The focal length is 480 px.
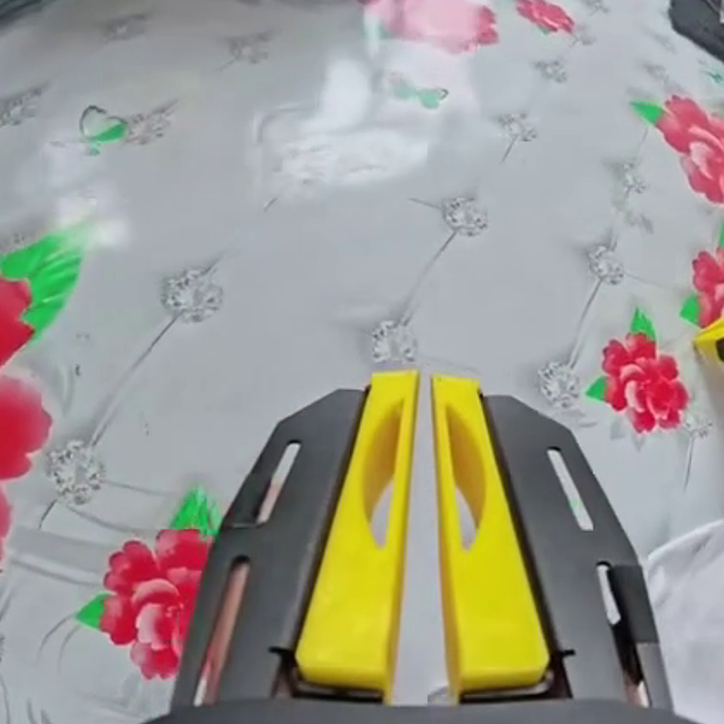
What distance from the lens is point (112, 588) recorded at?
0.694ft

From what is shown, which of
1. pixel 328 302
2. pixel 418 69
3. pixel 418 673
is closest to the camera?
pixel 418 673

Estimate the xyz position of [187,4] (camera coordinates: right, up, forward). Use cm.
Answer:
(-16.4, 31.1, 35.0)

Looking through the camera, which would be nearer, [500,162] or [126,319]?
[126,319]

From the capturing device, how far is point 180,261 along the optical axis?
0.893 feet

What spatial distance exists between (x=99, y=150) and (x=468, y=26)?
13.90 inches

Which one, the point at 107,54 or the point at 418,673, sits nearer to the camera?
the point at 418,673

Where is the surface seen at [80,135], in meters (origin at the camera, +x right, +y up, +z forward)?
(-0.198, 0.153, 0.287)

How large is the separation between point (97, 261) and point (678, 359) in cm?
39.9

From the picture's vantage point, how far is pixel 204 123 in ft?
1.01

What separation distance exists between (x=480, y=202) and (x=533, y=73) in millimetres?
193

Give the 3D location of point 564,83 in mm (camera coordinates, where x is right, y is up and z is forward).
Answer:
(188, 275, 401)

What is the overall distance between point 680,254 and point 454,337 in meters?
0.24

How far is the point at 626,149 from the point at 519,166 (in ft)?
0.45

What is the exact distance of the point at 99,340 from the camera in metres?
0.25

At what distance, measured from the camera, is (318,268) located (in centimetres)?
28.7

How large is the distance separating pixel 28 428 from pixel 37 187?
0.509ft

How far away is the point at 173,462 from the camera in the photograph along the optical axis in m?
0.24

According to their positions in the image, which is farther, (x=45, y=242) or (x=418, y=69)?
(x=418, y=69)

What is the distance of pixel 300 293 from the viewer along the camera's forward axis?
0.28 metres

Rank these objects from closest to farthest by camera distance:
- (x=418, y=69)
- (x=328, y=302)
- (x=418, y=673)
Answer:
(x=418, y=673) → (x=328, y=302) → (x=418, y=69)

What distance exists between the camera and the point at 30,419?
0.23 meters

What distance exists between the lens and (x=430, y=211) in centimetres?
31.5
